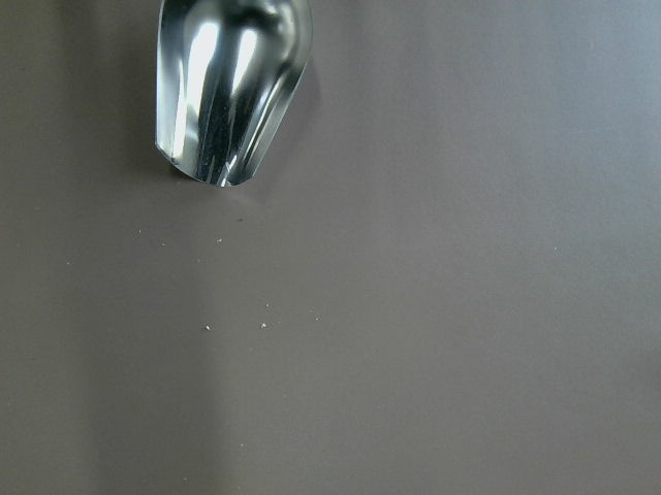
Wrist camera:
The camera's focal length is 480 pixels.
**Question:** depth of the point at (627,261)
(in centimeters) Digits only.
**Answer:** 36.0

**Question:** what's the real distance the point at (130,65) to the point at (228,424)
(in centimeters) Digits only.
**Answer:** 26.4

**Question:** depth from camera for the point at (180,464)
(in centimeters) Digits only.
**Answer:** 34.0

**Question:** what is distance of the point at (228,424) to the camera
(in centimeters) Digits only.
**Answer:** 34.2

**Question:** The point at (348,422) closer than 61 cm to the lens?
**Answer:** Yes.

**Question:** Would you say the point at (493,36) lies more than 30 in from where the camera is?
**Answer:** No.

